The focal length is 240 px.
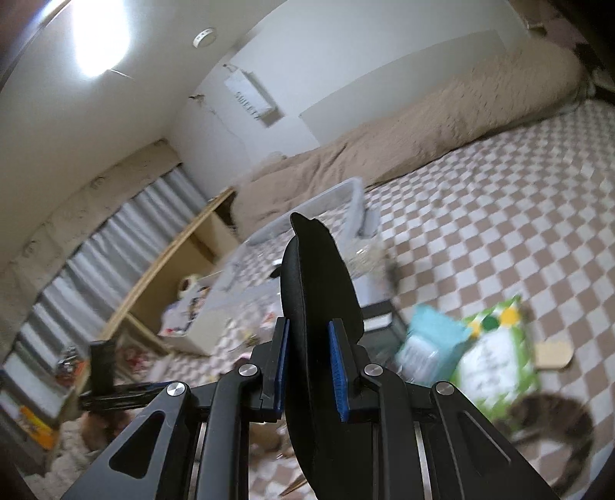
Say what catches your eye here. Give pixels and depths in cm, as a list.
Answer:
- black eye mask (319, 277): 13.0 cm

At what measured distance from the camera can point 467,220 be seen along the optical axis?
0.406 metres

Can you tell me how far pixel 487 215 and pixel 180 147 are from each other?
1.705 m

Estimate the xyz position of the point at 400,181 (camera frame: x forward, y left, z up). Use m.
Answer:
(0.742, -0.313, 0.285)

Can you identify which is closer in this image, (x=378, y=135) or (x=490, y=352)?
(x=490, y=352)

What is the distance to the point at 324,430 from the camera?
0.288 feet

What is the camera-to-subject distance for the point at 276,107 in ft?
3.379

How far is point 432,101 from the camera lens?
1.991 feet

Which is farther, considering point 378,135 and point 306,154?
point 306,154

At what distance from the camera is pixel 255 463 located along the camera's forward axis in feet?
0.960

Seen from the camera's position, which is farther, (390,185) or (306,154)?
(306,154)

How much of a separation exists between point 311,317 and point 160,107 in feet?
4.807

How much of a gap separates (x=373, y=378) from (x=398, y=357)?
0.738 ft

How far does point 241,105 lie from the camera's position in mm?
1052

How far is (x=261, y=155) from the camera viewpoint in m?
1.242

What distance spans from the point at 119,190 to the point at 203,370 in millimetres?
1131

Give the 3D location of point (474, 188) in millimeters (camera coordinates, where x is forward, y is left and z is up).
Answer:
(449, -395, 181)

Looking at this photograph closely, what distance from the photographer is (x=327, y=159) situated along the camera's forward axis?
3.120 feet
